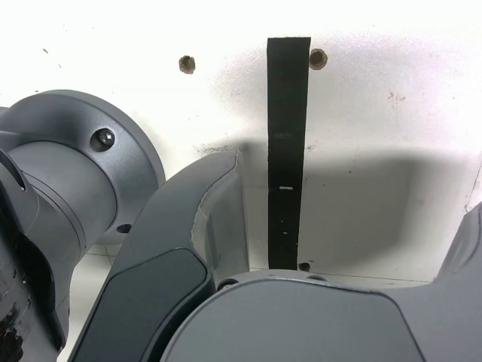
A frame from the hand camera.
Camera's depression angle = 59 degrees
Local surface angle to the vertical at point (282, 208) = 90 degrees
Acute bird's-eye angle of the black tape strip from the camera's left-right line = 87 degrees
